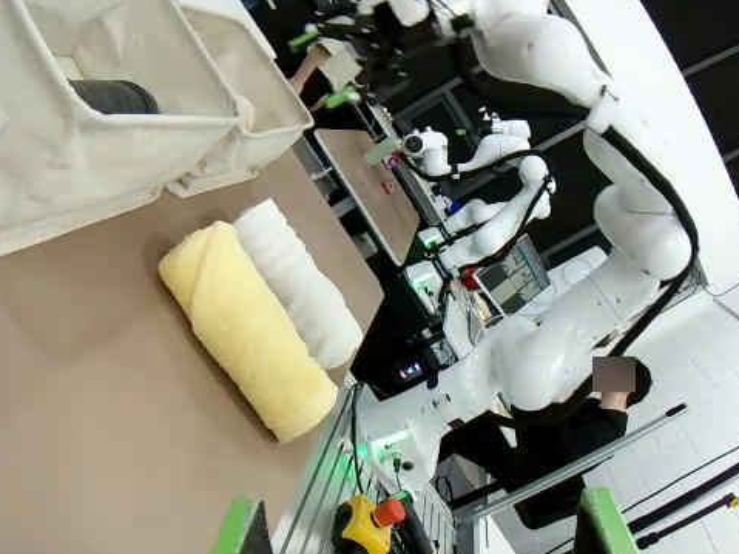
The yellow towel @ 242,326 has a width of 81 millimetres.
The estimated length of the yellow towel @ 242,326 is 212 millimetres.
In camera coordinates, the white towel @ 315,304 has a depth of 632 millimetres.
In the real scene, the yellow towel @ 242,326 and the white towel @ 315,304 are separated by 153 millimetres, point to point.
